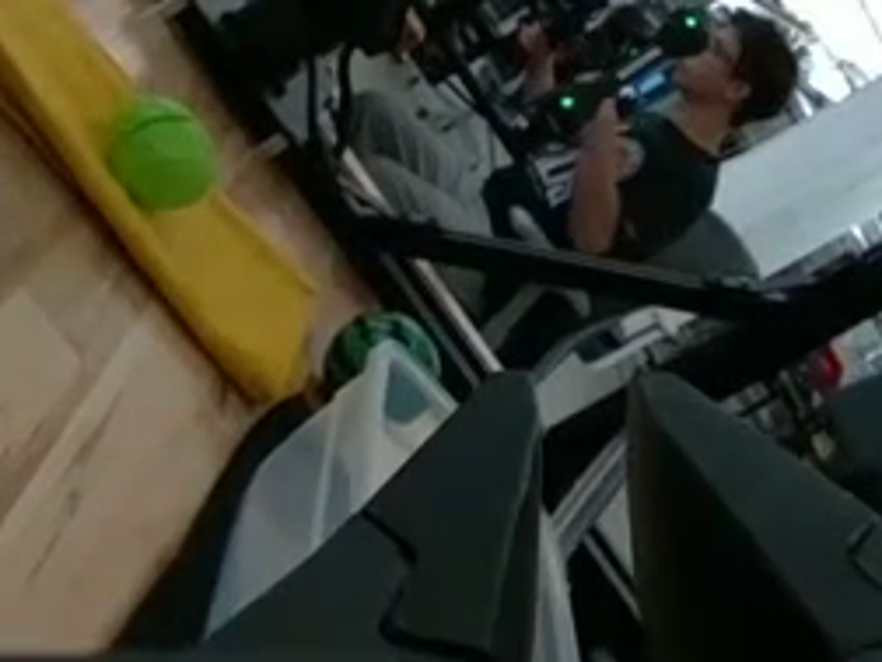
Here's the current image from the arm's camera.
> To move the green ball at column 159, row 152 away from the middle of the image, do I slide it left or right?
left
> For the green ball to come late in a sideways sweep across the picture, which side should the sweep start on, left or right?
right
